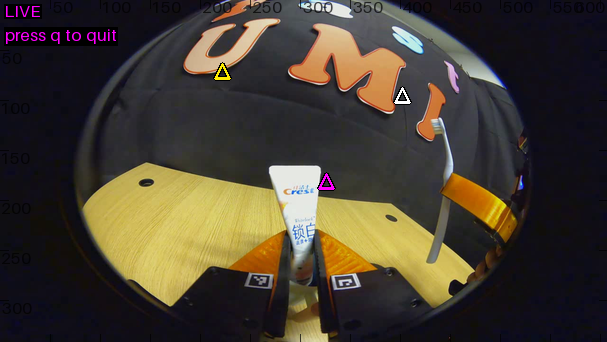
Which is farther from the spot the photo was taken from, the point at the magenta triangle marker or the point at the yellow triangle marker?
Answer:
The point at the magenta triangle marker
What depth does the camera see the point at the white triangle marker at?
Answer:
Approx. 41.1 centimetres
